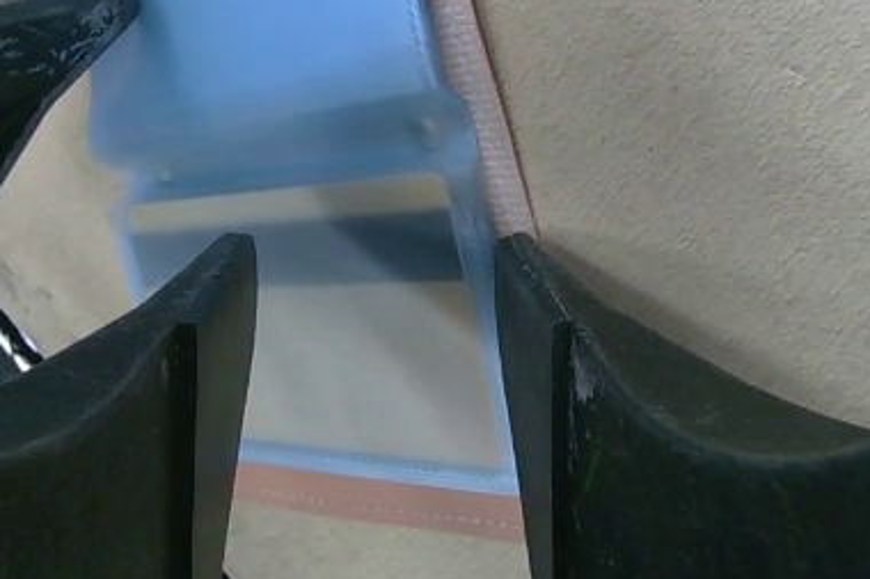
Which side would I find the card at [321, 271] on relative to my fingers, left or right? Left, judging by the image.
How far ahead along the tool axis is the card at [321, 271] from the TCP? The card at [321, 271] is 1.3cm ahead.
